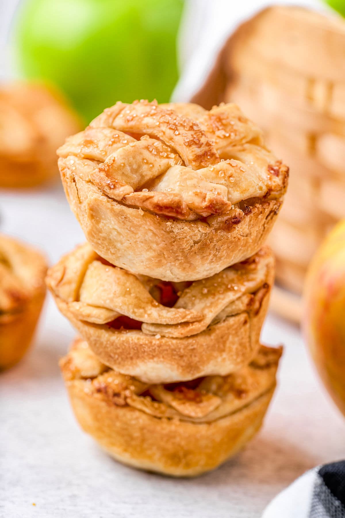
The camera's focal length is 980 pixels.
Q: Camera distance of the bottom mini pie at (169, 412) in inches? Tell me briefly.
A: Around 13.2 inches.
Q: What's the straight distance from the stacked mini pie at (168, 282) over to the spot at pixel (13, 354) in inches? Answer in a sentence.
A: I get 4.2 inches.
Q: Camera-to-stacked mini pie at (168, 282) range in inches? Answer in a sentence.
A: It's about 13.2 inches away.
Q: Camera-to-mini apple pie at (172, 188) range in inches? Tell me briefly.
A: 12.0 inches.
Q: How long would a straight line from the bottom mini pie at (169, 412) to the mini apple pie at (172, 188) be in inches? Tell me briefly.
A: About 3.2 inches.
Q: The spot at pixel (285, 73) is less than 10 inches from camera, true?
A: no
Q: Depth reading at the spot at pixel (13, 433) in inches? Answer in a sentence.
A: It's roughly 14.6 inches from the lens.
